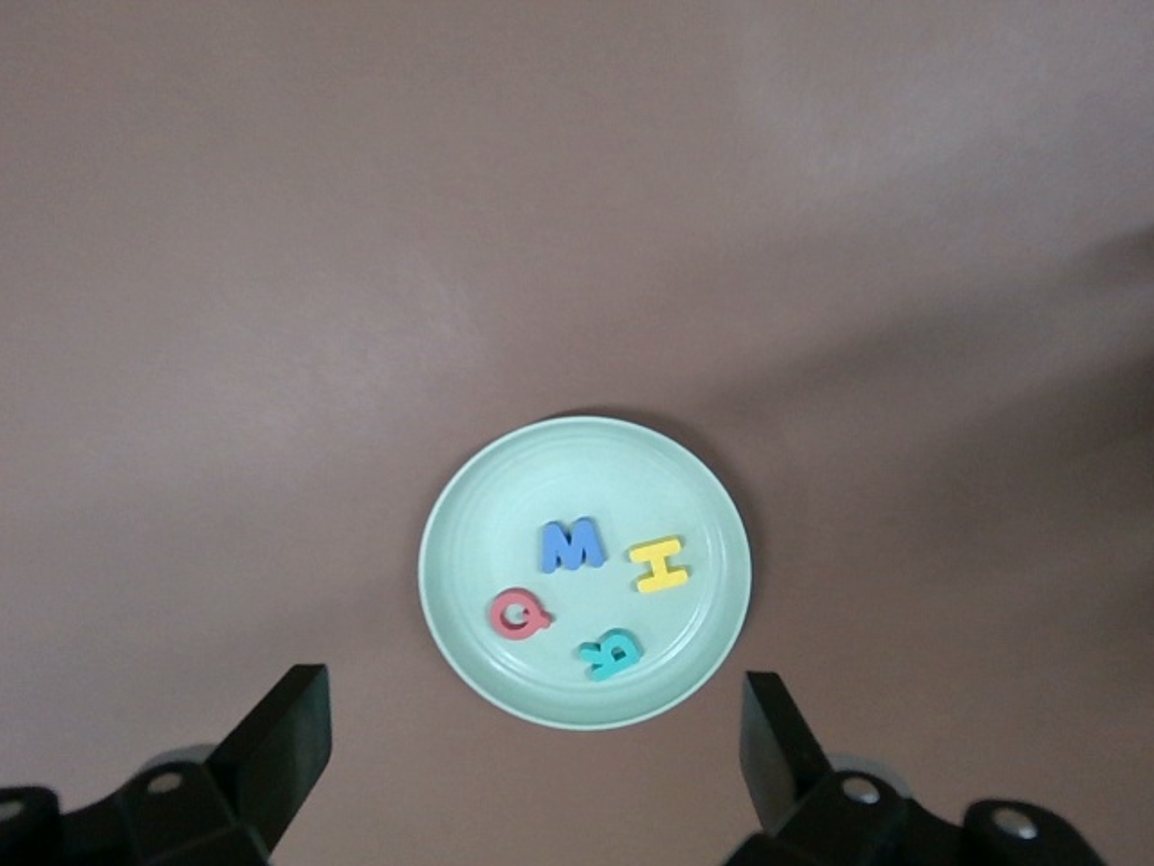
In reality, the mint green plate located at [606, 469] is 19.8 cm wide.
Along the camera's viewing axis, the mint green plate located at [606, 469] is 42.7 cm out.
